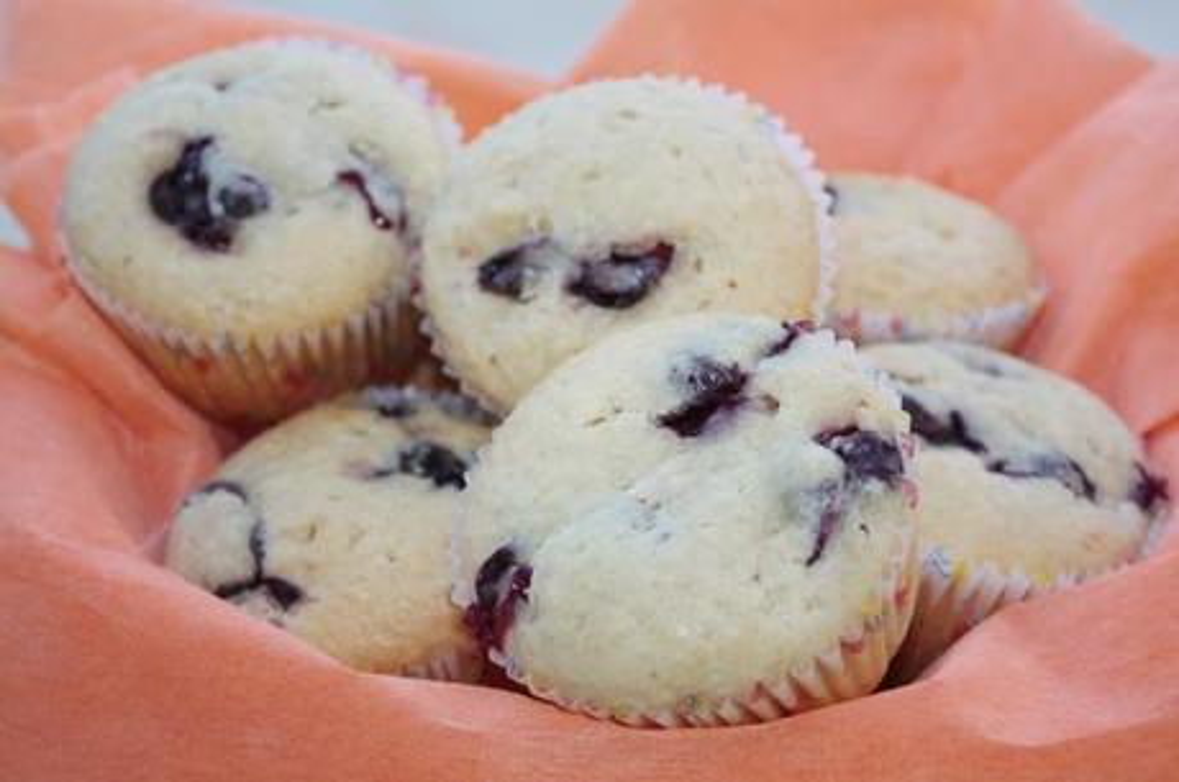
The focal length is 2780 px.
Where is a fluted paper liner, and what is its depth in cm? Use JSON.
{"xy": [795, 683], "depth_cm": 41.1}
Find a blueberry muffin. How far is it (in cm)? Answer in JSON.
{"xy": [695, 529], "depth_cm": 41.7}
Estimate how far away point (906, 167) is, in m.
0.60
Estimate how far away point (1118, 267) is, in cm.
53.3
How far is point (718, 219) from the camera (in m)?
0.48
